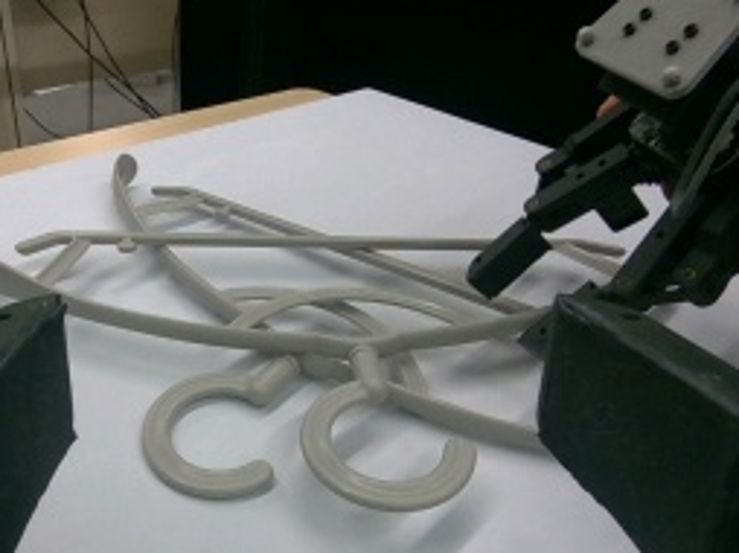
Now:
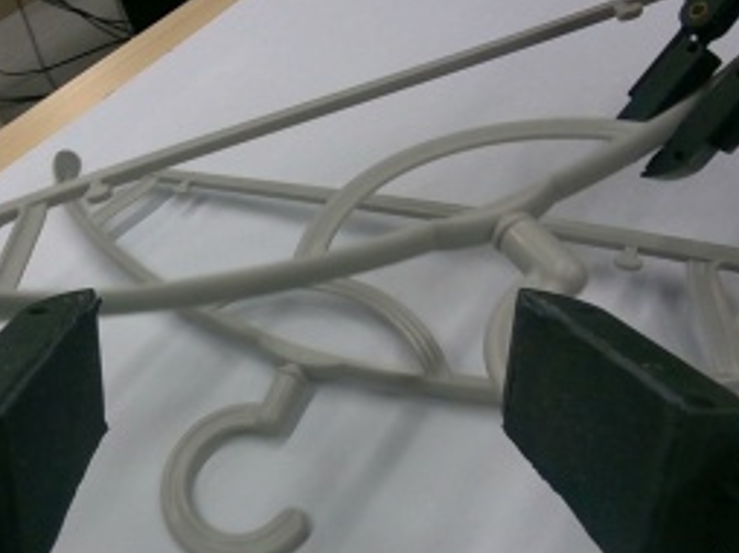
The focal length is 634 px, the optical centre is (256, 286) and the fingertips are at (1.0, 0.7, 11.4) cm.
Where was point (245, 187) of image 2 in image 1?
[276, 225]
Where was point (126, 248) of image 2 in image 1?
[160, 243]
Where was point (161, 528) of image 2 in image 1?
[137, 453]
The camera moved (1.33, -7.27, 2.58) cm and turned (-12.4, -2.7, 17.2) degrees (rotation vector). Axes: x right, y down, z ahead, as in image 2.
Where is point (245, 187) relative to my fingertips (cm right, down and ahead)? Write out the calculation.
Same point in image 1: (276, 225)
Lens distortion: small
With the camera's turn undone = (276, 225) rotated by (12.4, 2.7, -17.2) degrees = (266, 75)
Disparity in y = 75 − 187 = -112 px
Pixels from centre = 75 − 286 = -211 px
Depth = (focal length × move down − pixels from centre × move ahead) / disparity = (634 × (-7.27) − (-211) × 2.58) / (-112) = (-4609.18 − (-544.38)) / (-112) = -4064.8 / (-112) = 36.3 cm
Right of the camera = (x − centre x) × depth / focal length = (245 − 256) × 36.3 / 634 = -0.6 cm
Down from the camera = (y − centre y) × depth / focal length = (187 − 286) × 36.3 / 634 = -5.7 cm
Offset = (right, down, depth) − fingertips = (-0.6, -5.7, 36.3) − (1.0, 0.7, 11.4) = (-1.6, -6.4, 24.9) cm
Between the fingers? no
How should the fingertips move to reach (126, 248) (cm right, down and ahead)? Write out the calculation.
Same point in image 1: (160, 243)
Lens distortion: small
With the camera's turn undone = (160, 243) rotated by (12.4, 2.7, -17.2) degrees = (158, 131)
Disparity in y = 131 − 248 = -117 px
Pixels from centre = 131 − 286 = -155 px
Depth = (focal length × move down − pixels from centre × move ahead) / disparity = (634 × (-7.27) − (-155) × 2.58) / (-117) = (-4609.18 − (-399.9)) / (-117) = -4209.28 / (-117) = 36.0 cm
Right of the camera = (x − centre x) × depth / focal length = (126 − 256) × 36.0 / 634 = -7.4 cm
Down from the camera = (y − centre y) × depth / focal length = (248 − 286) × 36.0 / 634 = -2.2 cm
Offset = (right, down, depth) − fingertips = (-7.4, -2.2, 36.0) − (1.0, 0.7, 11.4) = (-8.4, -2.9, 24.6) cm
Between the fingers? no
